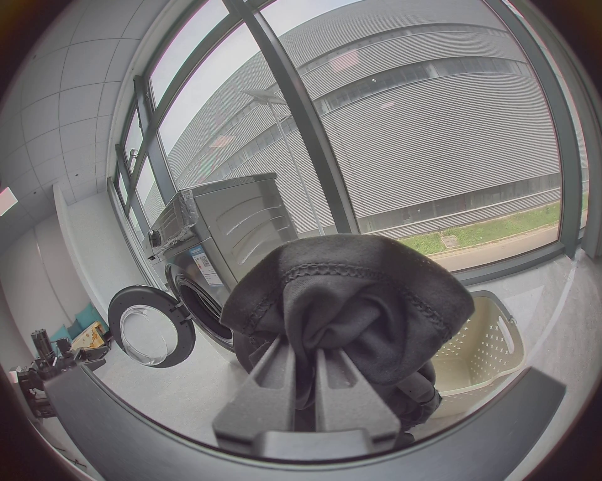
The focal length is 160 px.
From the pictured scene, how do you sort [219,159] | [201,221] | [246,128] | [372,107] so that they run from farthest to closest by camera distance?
[219,159], [246,128], [372,107], [201,221]

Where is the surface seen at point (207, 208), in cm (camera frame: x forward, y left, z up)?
(34.0, 21.6, 7.4)

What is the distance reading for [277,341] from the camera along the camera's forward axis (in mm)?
69

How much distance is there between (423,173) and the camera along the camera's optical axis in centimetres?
59.1

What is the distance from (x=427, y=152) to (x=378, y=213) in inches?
14.69

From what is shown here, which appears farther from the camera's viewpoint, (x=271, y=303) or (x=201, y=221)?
(x=201, y=221)

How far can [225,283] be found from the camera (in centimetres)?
34.8

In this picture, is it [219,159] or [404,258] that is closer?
[404,258]

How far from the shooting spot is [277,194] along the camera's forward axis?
59.9 cm

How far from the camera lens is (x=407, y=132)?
543 mm

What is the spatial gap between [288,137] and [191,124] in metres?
0.951

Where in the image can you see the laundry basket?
(482, 358)

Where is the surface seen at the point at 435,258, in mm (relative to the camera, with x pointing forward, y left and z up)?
(726, -729, -100)

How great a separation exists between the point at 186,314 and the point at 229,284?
0.515m

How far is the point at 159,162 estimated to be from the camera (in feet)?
3.976

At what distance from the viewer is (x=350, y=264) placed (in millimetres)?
64

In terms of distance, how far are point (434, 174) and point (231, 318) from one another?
86.8 centimetres

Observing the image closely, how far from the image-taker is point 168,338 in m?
0.529
